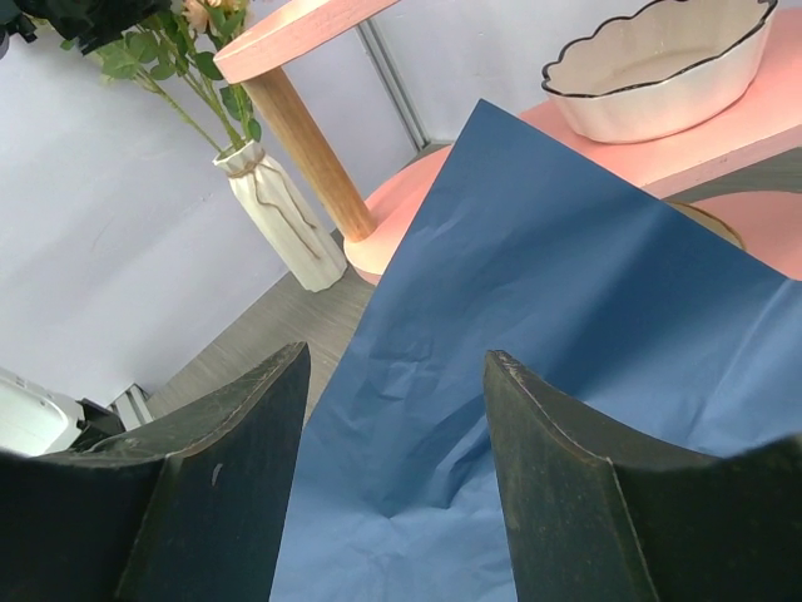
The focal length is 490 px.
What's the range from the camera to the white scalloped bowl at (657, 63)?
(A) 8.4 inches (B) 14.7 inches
(B)
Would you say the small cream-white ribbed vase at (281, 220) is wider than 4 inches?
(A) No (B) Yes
(A)
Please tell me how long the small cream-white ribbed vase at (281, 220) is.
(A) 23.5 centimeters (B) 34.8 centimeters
(A)
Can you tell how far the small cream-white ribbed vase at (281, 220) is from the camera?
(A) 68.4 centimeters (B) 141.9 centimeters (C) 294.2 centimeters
(A)
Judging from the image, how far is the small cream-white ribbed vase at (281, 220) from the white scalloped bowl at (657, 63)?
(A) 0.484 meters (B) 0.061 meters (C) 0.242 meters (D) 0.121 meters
(A)
